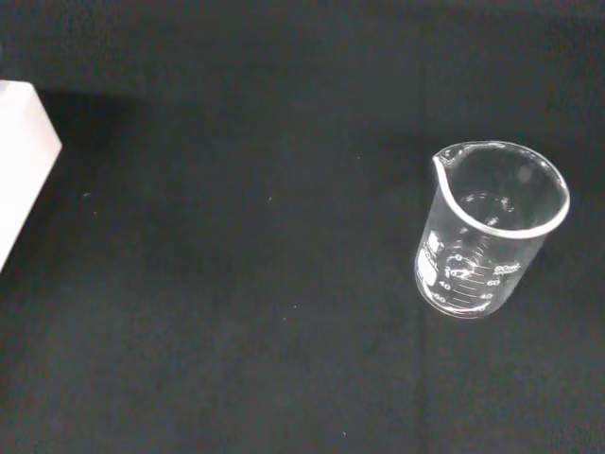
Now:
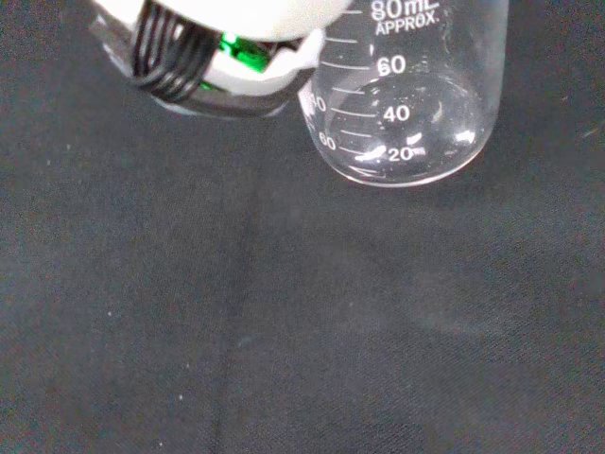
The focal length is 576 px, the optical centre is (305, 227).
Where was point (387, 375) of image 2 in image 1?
out of view
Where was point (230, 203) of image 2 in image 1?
[405, 349]
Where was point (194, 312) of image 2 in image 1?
[393, 431]
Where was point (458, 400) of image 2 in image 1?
out of view
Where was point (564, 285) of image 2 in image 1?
out of view
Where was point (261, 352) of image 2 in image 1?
out of view
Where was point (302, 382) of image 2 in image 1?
out of view
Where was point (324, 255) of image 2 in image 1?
[474, 391]
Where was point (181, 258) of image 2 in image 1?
[378, 391]
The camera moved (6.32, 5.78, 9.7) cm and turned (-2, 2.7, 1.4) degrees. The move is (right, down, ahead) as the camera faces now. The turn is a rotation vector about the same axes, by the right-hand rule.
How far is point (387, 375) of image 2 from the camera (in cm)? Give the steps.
In image 1: out of view, so can't triangulate
Depth ≈ 16.7 cm
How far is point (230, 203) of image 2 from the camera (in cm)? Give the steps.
In image 1: (405, 349)
Lens distortion: small
Corrected for the turn = (405, 349) rotated by (2, -2.7, -1.4) degrees = (379, 325)
Disparity in x = 379 − 230 = 149 px
Pixels from centre = 379 − 305 = 74 px
Depth = (focal length × move right − pixels from centre × move ahead) / disparity = (576 × 6.32 − 74 × 9.7) / 149 = (3640.32 − 717.8) / 149 = 2922.52 / 149 = 19.6 cm
